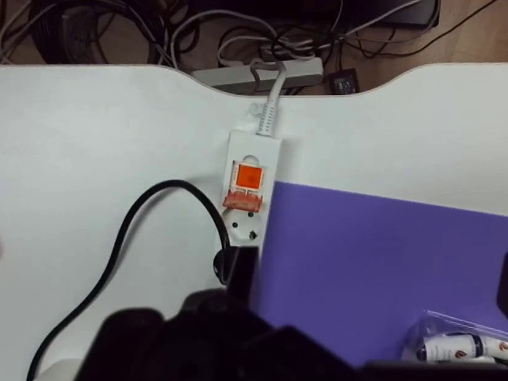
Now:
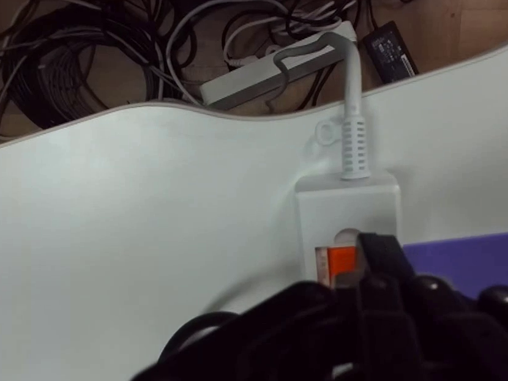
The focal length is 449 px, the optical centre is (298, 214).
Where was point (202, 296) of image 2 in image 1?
[165, 180]
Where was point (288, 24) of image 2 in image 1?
[274, 46]
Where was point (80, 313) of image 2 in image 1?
[93, 171]
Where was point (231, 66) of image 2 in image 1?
[220, 64]
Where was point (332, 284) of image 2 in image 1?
[236, 185]
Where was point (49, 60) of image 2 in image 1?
[73, 13]
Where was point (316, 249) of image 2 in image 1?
[233, 161]
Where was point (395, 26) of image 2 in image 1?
[354, 73]
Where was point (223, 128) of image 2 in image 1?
[203, 91]
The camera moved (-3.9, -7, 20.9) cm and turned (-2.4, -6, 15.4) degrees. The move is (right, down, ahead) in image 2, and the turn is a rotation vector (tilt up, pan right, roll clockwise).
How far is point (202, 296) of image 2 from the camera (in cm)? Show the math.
Match in image 1: (165, 180)
Lens distortion: small
With the camera's turn undone = (165, 180) rotated by (2.4, 6, -15.4) degrees = (207, 192)
Disparity in y = 192 − 296 = -104 px
Pixels from centre = 192 − 214 = -22 px
Depth = (focal length × move down − pixels from centre × move ahead) ÷ disparity = (449 × (-7) − (-22) × 20.9) ÷ (-104) = (-3143 − (-459.8)) ÷ (-104) = -2683.2 ÷ (-104) = 25.8 cm
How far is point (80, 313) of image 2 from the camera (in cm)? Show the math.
Match in image 1: (93, 171)
Lens distortion: small
With the camera's turn undone = (93, 171) rotated by (2.4, 6, -15.4) degrees = (140, 202)
Disparity in y = 202 − 313 = -111 px
Pixels from centre = 202 − 214 = -12 px
Depth = (focal length × move down − pixels from centre × move ahead) ÷ disparity = (449 × (-7) − (-12) × 20.9) ÷ (-111) = (-3143 − (-250.8)) ÷ (-111) = -2892.2 ÷ (-111) = 26.1 cm
